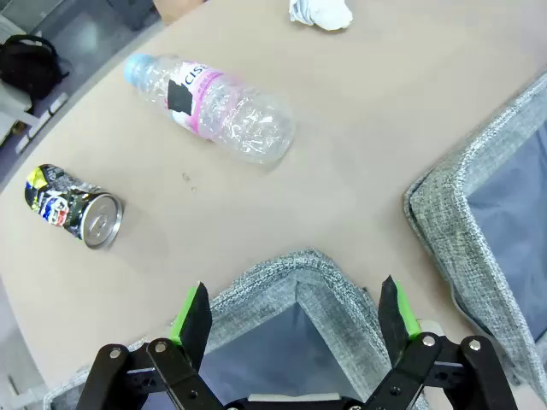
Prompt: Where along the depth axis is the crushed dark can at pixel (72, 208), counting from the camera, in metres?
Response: Roughly 0.231 m

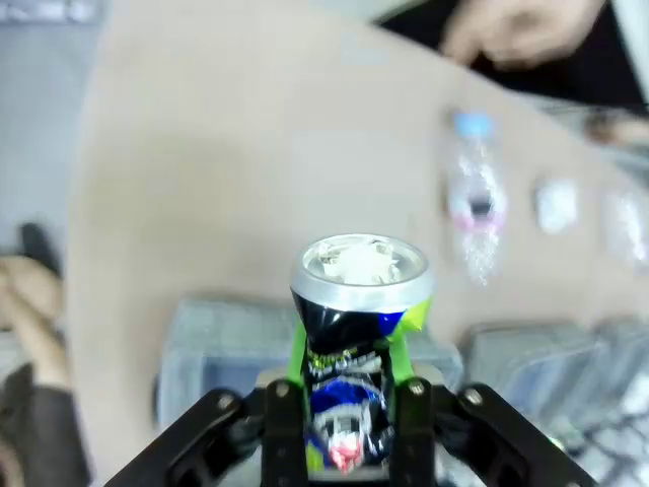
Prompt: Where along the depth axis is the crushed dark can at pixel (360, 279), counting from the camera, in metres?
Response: Roughly 0.120 m

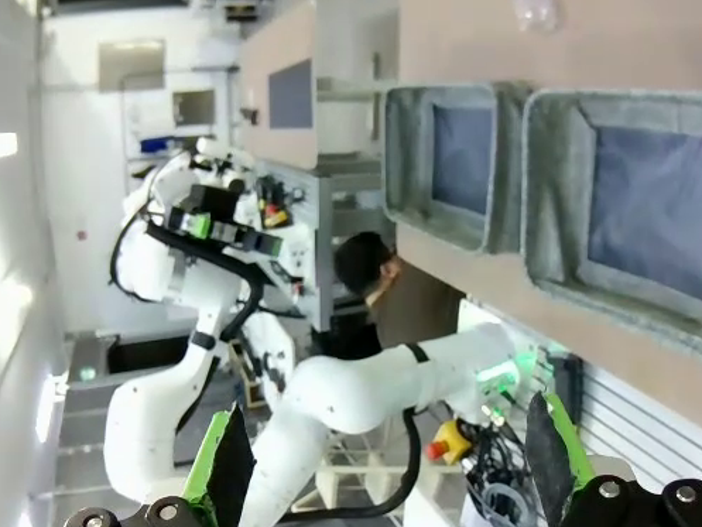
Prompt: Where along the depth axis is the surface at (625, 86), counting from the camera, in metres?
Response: Roughly 0.484 m

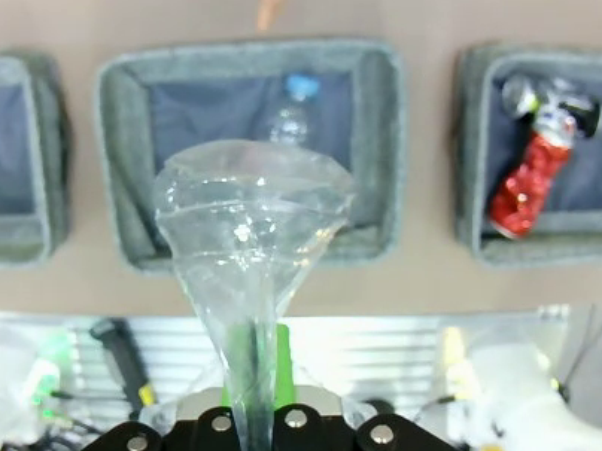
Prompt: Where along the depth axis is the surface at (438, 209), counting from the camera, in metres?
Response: Roughly 0.616 m

